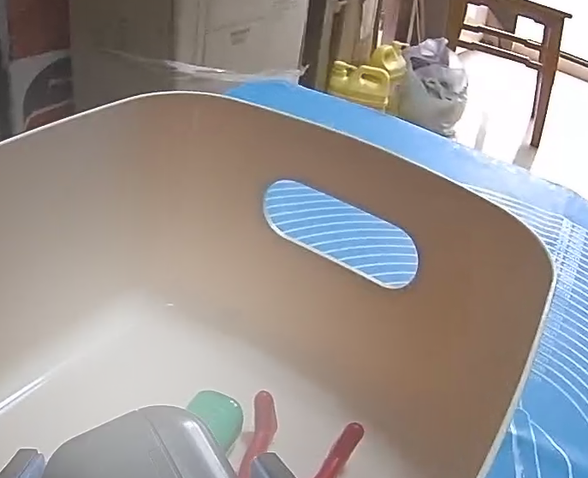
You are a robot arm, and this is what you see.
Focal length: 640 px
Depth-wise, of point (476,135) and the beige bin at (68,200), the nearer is the beige bin at (68,200).
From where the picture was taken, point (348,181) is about 286 mm away.
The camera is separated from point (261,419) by 274 mm.
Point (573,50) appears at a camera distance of 2890 mm.
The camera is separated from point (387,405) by 295 mm.
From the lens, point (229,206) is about 317 mm away.
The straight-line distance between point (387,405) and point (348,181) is 105 mm.
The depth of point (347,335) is 306 mm.
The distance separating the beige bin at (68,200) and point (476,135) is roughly 1794 mm.
